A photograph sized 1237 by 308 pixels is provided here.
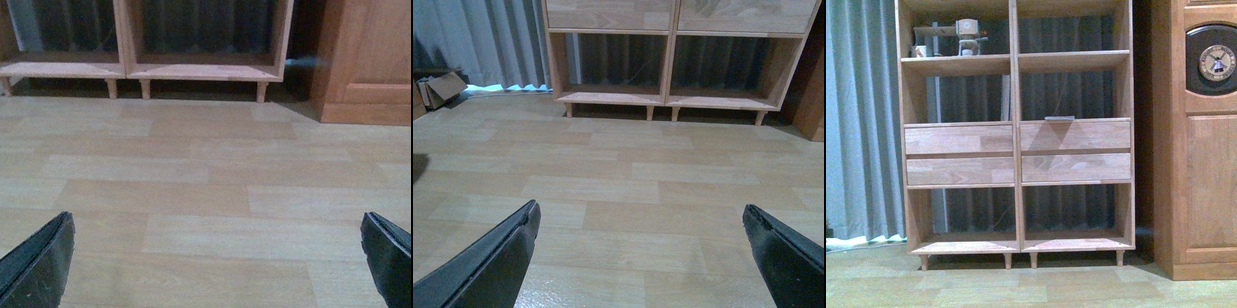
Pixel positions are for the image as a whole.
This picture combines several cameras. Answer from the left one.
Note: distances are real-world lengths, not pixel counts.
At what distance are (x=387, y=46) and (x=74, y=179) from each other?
103.2 centimetres

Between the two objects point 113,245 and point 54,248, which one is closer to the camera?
point 54,248

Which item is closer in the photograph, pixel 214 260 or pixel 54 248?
pixel 54 248

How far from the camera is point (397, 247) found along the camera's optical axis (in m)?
0.09

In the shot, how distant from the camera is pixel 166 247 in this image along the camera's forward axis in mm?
770

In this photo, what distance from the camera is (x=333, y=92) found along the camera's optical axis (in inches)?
48.32

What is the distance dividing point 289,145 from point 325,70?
319 millimetres

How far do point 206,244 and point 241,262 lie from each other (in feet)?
0.28

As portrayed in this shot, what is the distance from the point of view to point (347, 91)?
48.09 inches

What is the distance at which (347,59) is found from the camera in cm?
116.1

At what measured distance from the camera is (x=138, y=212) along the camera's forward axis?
0.85 meters

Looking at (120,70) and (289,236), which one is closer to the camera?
(289,236)

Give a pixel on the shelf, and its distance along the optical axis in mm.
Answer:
(124, 66), 1352 mm

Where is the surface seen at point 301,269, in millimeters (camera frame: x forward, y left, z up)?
(736, -195, -236)

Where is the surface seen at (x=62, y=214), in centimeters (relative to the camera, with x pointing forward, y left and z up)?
(9.8, 4.0, -1.7)

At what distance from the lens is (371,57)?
1.16 metres

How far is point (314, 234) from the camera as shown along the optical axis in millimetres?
818

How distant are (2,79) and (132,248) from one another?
1.03 meters
